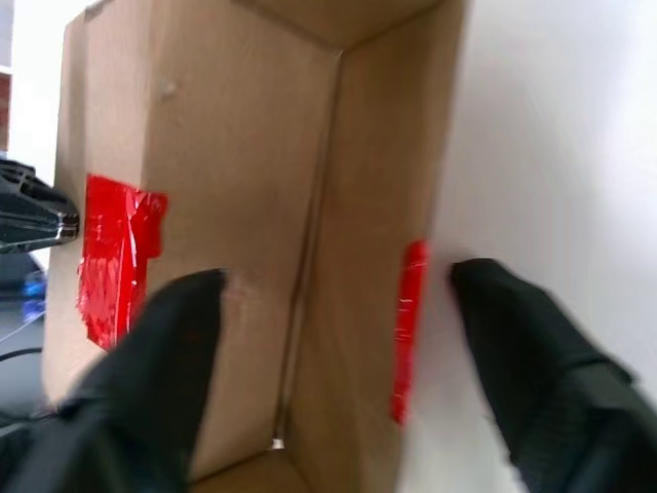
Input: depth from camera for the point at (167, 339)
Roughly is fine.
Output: 7 cm
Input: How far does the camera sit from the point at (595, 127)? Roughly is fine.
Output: 9 cm
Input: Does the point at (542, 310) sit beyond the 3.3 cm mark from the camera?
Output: yes
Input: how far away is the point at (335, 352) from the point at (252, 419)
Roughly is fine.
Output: 4 cm
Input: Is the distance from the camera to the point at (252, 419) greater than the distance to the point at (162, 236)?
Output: yes
